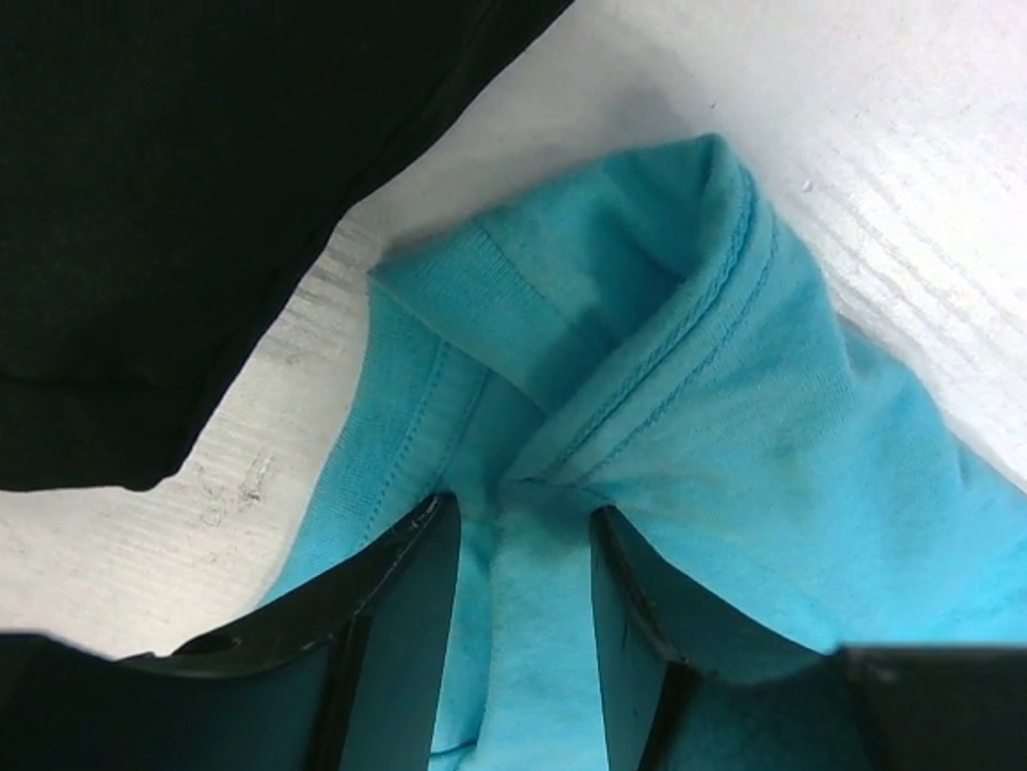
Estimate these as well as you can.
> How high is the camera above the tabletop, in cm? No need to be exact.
12
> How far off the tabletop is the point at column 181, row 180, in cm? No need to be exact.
4
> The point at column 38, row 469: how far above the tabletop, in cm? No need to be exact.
5
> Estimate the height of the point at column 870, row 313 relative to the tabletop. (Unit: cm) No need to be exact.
0
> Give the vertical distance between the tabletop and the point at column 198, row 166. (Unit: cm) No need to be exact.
4
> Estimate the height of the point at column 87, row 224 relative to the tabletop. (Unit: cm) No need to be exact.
5
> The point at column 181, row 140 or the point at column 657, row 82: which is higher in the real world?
point at column 181, row 140
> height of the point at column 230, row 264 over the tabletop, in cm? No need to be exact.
4
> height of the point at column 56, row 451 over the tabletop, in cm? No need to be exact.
5
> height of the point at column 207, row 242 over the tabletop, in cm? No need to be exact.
4
